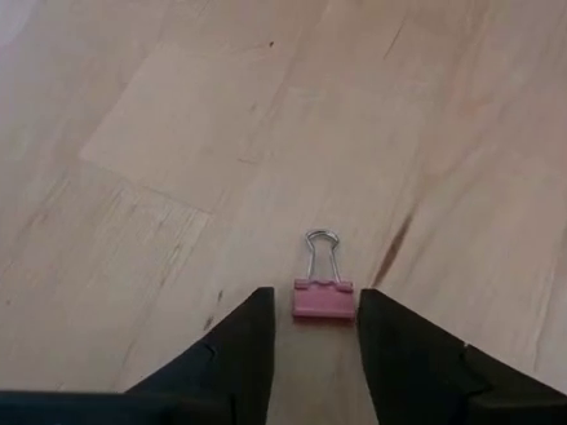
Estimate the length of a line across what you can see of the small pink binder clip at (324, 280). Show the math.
Physical size ≈ 2.4 cm
Endpoints: (323, 318), (327, 230)
Size in the image = sqrt((327 - 323)^2 + (318 - 230)^2) = 88 px
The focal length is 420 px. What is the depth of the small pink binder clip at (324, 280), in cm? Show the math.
Depth = focal length * physical size / size in the image = 420 * 2.4 / 88 = 11.5 cm
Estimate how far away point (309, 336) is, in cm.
10.6
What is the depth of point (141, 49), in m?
0.138
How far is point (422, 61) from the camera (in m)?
0.136
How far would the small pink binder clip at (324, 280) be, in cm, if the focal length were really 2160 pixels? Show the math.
Depth = focal length * physical size / size in the image = 2160 * 2.4 / 88 = 58.9 cm
